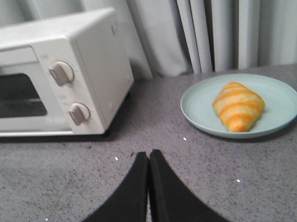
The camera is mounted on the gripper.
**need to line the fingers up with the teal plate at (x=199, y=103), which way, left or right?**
right

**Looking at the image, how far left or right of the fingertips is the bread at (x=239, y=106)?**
14.7 centimetres right

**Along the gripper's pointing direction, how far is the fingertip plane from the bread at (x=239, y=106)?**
approximately 24.4 centimetres

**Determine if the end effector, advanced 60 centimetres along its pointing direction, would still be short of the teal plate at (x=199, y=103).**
no

